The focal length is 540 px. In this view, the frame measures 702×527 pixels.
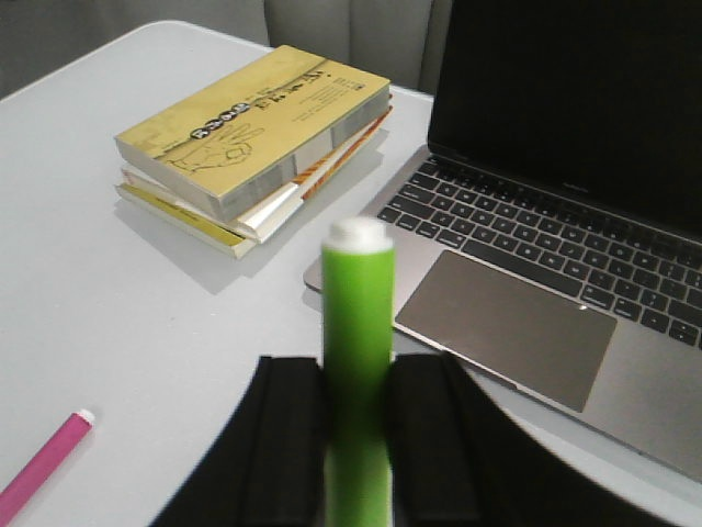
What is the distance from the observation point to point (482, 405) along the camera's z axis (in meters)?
0.092

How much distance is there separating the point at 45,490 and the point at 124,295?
15.1 centimetres

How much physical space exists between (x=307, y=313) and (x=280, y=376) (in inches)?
12.44

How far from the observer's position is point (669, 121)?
16.40 inches

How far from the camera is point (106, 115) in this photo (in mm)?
616

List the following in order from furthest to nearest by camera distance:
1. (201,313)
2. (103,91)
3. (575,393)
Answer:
(103,91)
(201,313)
(575,393)

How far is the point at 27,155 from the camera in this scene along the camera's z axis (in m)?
0.568

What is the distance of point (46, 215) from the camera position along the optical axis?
502 millimetres

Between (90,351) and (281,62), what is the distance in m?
0.332

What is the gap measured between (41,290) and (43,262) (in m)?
0.032

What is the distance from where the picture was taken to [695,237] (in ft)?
1.458

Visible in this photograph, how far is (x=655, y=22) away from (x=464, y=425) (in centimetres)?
40.8

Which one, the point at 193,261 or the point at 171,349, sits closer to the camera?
the point at 171,349

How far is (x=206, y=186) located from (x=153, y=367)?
139mm

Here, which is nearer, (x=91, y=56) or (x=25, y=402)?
(x=25, y=402)

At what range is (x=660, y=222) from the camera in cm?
45.8

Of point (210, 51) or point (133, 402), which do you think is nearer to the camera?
point (133, 402)

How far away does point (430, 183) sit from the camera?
1.641 feet

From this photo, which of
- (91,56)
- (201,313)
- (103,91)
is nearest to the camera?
(201,313)

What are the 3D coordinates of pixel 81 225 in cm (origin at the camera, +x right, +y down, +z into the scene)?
(-24.1, -2.3, 49.3)

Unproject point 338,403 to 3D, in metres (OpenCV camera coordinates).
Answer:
(-0.002, 0.031, 0.109)

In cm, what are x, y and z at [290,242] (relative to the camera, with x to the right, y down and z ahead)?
(-5.0, -0.8, 46.9)

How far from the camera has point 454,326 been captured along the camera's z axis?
39.2cm
